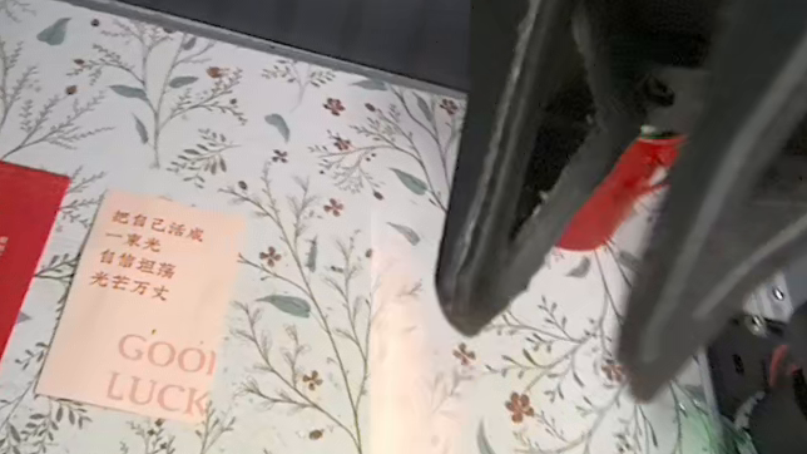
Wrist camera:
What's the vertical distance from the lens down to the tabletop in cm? 45.8
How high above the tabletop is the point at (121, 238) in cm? 0.0
